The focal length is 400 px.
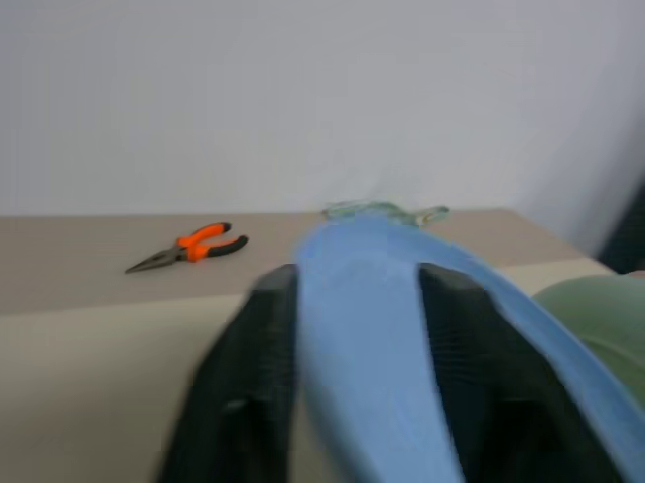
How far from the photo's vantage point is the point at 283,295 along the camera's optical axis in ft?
0.265

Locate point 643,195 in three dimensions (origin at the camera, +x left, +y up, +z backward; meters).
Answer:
(-0.877, 0.131, -1.068)

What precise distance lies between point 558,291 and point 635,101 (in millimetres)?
870

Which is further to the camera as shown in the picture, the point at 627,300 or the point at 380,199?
the point at 380,199

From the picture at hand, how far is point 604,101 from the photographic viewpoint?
2.723 ft

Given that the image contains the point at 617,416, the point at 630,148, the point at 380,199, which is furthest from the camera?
the point at 630,148

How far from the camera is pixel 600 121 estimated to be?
856mm

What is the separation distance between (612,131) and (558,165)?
153mm

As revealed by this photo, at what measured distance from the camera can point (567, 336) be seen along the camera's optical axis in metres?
0.247

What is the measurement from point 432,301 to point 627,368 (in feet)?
0.680

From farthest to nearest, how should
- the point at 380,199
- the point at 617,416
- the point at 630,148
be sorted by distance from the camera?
the point at 630,148
the point at 380,199
the point at 617,416

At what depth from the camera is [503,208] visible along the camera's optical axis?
877 mm

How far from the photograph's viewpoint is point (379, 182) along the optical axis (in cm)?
70.1

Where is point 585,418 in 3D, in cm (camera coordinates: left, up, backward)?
(-4.1, -2.7, -6.1)

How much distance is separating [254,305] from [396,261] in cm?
16.2

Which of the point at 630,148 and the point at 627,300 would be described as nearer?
the point at 627,300

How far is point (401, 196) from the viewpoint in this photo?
740mm

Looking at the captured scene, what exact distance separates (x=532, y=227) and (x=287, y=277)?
85.6cm

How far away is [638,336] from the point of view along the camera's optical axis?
220 mm

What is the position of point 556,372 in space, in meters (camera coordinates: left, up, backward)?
(-0.039, -0.021, -0.065)

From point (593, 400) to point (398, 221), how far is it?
445 millimetres

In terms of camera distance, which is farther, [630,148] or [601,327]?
[630,148]

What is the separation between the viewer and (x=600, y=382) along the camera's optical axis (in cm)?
22.5
